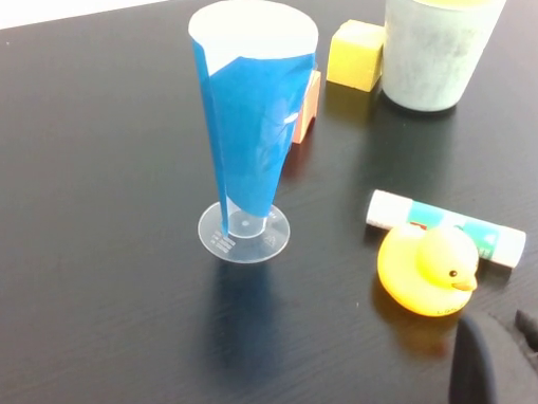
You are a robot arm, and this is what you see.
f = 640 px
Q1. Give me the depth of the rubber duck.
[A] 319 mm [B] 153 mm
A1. [A] 319 mm

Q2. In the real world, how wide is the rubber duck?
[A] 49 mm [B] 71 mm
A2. [A] 49 mm

